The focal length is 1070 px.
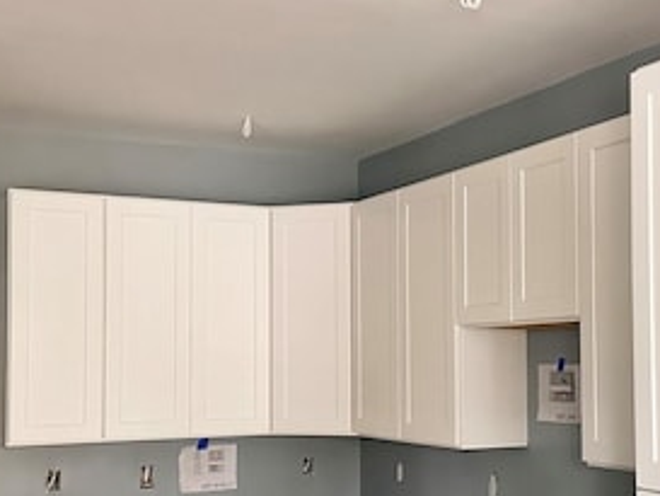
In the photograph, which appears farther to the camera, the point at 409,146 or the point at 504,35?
the point at 409,146

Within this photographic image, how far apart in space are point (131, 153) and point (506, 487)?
7.53 feet

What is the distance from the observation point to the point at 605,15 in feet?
10.7

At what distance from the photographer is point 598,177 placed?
3.20 meters

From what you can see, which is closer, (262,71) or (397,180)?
(262,71)

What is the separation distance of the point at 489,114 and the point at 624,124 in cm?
135

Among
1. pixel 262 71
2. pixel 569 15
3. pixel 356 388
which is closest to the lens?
pixel 569 15

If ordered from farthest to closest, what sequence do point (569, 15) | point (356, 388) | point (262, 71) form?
point (356, 388), point (262, 71), point (569, 15)

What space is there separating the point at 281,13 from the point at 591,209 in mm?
1097

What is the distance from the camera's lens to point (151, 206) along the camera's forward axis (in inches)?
185

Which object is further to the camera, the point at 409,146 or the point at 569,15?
the point at 409,146

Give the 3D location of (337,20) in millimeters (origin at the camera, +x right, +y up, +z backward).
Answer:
(25, 689, -3329)

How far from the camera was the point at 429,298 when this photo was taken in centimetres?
416

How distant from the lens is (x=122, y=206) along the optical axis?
4.63m

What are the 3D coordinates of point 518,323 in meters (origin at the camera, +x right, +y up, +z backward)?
(0.65, -0.26, -3.63)

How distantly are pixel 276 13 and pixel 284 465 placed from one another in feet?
8.51

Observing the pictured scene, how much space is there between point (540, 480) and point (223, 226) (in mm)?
1827

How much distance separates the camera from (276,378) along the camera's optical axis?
4817 millimetres

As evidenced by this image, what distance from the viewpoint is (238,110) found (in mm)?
4469

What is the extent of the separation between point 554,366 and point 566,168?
0.84 metres

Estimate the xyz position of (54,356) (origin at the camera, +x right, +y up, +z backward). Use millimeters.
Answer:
(-1129, -451, -4459)

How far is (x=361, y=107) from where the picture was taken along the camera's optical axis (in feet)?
14.5

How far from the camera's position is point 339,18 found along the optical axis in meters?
3.31
